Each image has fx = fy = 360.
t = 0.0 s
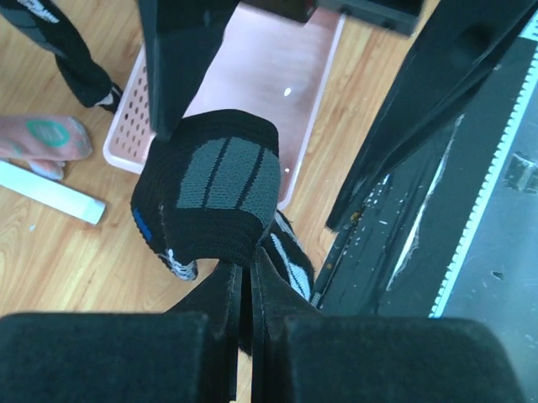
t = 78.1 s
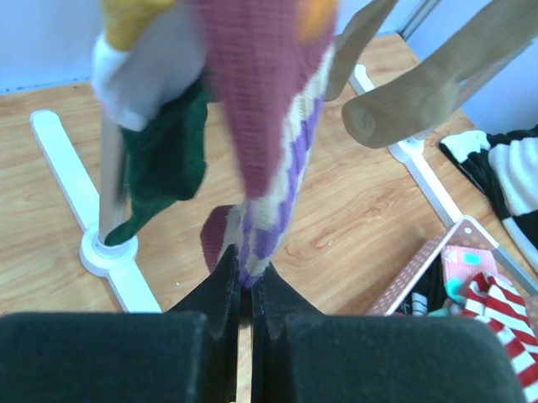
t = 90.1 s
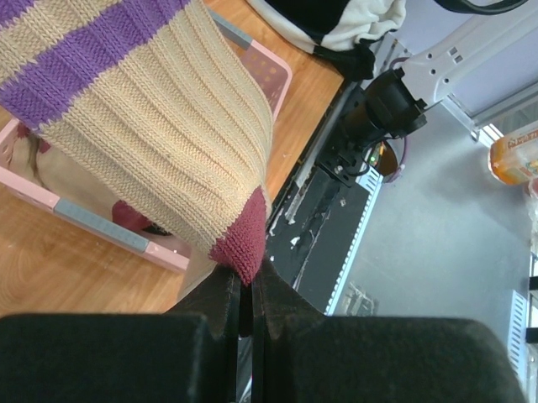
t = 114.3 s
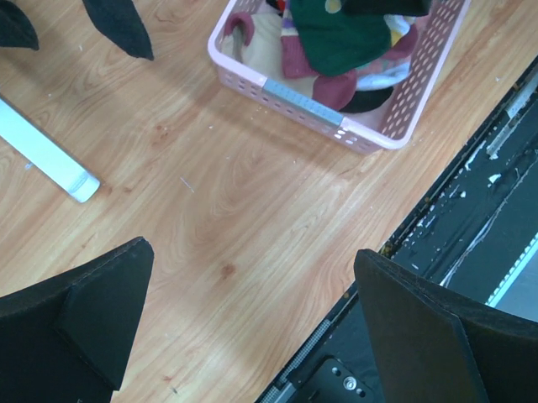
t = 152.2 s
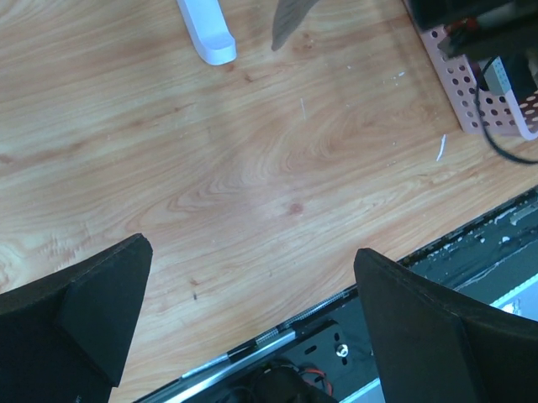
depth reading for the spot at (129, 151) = 12.6 inches
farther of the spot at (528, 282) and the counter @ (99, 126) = the spot at (528, 282)
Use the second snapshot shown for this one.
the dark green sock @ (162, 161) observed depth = 6.3 inches
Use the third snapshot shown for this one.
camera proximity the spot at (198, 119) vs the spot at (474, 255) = the spot at (198, 119)
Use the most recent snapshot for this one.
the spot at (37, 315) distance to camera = 2.8 inches
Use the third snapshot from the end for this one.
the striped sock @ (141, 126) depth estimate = 3.9 inches
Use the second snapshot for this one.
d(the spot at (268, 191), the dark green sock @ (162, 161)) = 3.8 inches
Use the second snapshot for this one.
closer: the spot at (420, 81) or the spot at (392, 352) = the spot at (392, 352)
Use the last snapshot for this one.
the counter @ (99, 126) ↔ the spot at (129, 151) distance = 1.3 inches
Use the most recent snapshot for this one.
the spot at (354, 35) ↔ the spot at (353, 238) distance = 8.8 inches
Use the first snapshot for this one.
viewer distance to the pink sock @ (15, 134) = 15.3 inches
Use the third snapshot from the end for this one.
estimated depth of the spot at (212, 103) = 4.7 inches
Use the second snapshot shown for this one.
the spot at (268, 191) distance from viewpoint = 3.1 inches
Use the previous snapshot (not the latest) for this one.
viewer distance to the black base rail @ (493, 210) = 17.3 inches
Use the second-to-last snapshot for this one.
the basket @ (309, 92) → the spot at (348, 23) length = 2.9 inches
